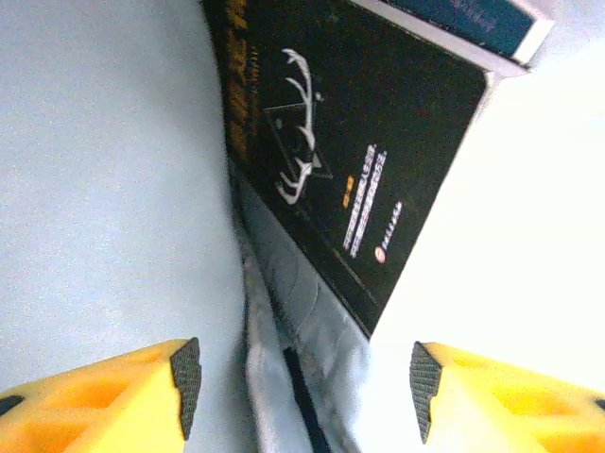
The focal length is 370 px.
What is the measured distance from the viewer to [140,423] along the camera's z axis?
0.206ft

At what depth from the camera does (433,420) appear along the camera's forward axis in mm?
80

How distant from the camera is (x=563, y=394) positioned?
6.5 cm

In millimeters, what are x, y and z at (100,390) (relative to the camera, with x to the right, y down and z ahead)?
(-39, 32, 72)

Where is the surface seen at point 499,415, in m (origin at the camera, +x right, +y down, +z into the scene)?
(0.032, 0.030, 0.059)

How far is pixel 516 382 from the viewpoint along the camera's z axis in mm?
70

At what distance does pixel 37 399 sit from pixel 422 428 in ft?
0.263

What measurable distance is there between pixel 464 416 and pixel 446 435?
0.011m

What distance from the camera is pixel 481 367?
0.076 meters

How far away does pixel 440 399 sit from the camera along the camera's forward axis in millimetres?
76

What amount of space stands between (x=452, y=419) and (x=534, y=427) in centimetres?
1.6

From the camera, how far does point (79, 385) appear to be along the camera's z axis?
0.069 meters

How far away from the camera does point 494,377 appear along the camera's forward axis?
7.1 cm

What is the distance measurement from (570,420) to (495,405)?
10mm

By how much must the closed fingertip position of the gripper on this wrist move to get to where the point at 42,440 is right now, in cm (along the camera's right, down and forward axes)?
(-4.3, 0.1, -3.4)

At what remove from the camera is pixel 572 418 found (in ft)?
0.193

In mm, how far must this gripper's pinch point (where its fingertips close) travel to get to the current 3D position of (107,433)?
50

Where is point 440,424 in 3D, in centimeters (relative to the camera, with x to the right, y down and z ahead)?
(2.9, 4.1, 7.6)

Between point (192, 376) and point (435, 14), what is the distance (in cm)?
13.1
